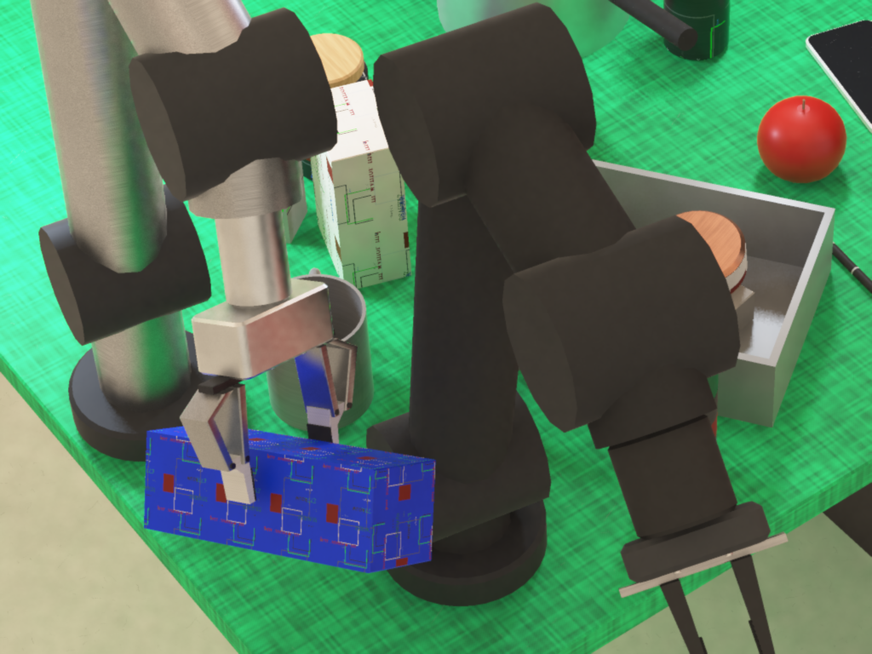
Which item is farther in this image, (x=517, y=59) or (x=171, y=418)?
(x=171, y=418)

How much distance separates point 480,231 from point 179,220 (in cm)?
43.9

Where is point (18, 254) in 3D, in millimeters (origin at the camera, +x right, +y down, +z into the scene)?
(-384, -67, 2552)

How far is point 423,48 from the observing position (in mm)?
1801

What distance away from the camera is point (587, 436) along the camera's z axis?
92.84 inches

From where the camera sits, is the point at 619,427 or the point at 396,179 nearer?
the point at 619,427

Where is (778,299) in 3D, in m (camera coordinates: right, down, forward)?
(0.304, -0.025, 2.456)

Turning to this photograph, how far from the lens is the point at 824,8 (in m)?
2.74

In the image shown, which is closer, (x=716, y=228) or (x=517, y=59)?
(x=517, y=59)

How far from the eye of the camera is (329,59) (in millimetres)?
2526

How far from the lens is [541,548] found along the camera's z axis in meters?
2.25

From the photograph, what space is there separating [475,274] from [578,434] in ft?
1.51

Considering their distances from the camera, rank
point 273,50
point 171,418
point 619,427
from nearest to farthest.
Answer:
point 619,427, point 273,50, point 171,418

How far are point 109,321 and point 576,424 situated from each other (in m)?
0.64

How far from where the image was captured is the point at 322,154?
2.42 m

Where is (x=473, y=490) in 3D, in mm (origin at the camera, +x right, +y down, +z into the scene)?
(29, 127, 2163)

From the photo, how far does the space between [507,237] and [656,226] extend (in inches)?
3.78

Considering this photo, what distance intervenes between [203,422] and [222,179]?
0.548 feet

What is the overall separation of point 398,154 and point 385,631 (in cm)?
51.6

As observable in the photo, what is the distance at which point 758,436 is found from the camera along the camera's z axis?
234.8cm

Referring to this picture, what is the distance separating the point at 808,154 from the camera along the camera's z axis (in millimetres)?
2513

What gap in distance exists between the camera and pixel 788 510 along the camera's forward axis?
7.513ft

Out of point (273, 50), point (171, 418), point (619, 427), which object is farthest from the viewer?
point (171, 418)
